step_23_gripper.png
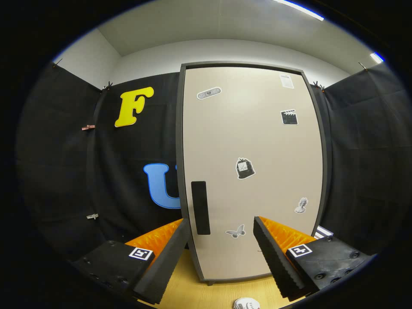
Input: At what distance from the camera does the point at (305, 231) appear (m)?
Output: Around 0.260 metres
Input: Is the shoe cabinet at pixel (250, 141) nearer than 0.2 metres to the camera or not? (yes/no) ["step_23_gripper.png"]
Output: No
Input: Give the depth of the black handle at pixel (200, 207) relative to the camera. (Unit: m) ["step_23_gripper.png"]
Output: Around 0.286 metres
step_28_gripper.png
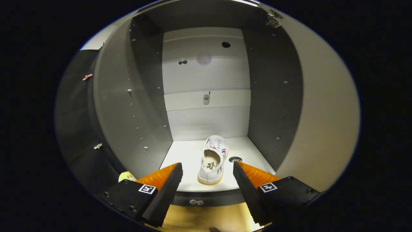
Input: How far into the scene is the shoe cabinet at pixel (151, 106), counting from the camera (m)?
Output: Around 0.285 metres
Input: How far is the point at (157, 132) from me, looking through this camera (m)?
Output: Around 0.313 metres
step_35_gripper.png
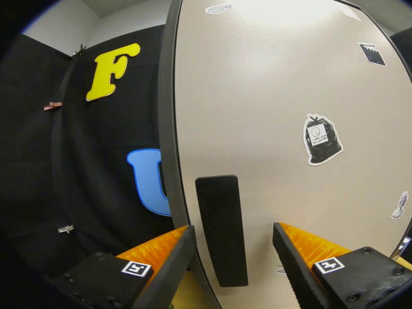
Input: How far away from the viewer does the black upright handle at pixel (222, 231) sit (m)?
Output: Around 0.144 metres
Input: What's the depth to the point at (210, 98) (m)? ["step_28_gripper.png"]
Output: Around 0.399 metres
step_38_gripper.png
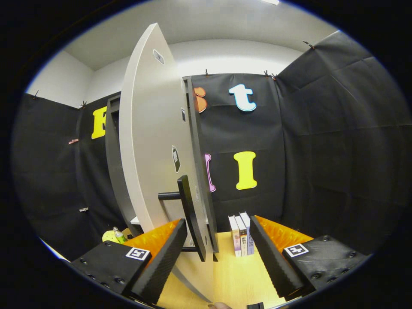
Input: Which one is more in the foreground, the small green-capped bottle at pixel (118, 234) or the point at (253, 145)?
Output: The small green-capped bottle at pixel (118, 234)
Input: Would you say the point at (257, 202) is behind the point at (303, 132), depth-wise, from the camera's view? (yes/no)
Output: Yes
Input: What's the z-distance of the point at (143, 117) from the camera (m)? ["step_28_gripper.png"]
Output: Around 0.237 metres
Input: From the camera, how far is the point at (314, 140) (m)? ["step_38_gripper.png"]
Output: Around 0.701 metres
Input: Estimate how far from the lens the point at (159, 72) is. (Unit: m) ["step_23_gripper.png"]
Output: Around 0.893 metres
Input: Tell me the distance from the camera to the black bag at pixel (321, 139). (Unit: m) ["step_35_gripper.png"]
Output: Around 0.134 metres
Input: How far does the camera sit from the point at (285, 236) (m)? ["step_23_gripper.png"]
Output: Around 0.081 metres
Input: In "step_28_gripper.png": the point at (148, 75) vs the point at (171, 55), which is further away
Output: The point at (171, 55)
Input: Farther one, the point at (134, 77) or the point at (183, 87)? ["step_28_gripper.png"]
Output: The point at (183, 87)
